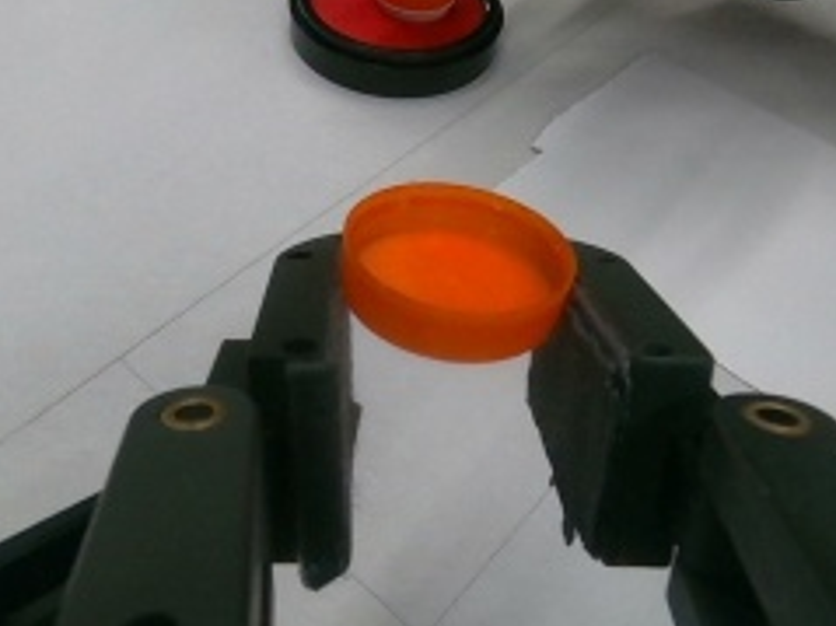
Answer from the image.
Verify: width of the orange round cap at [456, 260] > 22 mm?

yes

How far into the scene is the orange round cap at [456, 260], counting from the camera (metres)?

From the lens, the orange round cap at [456, 260] is about 0.113 m away.

